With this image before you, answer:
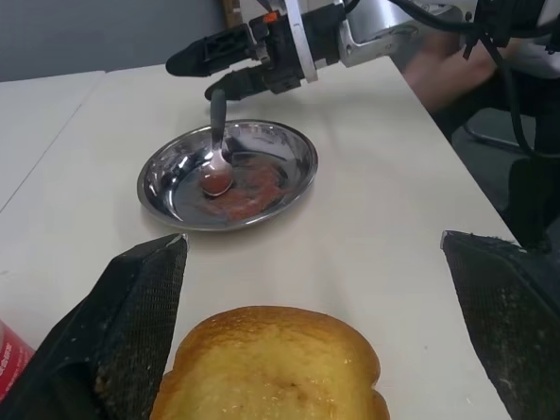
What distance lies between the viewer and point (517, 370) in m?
0.070

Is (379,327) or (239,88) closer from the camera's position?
(379,327)

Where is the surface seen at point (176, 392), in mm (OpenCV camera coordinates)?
(-45, 79, 162)

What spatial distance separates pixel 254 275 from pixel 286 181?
3.38 inches

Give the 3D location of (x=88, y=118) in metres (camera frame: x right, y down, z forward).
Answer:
(-0.220, -0.105, 0.431)

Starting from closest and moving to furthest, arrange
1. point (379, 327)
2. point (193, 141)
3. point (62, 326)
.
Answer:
point (62, 326) < point (379, 327) < point (193, 141)

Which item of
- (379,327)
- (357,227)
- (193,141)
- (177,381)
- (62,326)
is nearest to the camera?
(62,326)

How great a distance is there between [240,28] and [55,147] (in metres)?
0.232

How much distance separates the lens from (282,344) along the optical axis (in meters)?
0.175

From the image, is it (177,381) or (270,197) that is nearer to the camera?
(177,381)

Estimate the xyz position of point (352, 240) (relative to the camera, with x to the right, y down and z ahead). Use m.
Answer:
(0.048, 0.020, 0.245)

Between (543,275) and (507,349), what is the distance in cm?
1.7

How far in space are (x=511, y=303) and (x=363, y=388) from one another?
0.346ft

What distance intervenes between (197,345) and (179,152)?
0.592 feet

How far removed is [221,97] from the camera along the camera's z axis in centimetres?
33.5

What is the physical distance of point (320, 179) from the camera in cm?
29.5

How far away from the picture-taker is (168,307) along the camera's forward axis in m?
0.086

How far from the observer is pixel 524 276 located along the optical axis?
6.8cm

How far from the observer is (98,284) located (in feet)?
0.227

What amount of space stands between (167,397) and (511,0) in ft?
1.027

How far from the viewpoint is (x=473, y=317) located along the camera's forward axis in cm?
8.5

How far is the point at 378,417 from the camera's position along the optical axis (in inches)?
5.91

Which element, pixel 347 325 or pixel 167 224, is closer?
pixel 347 325
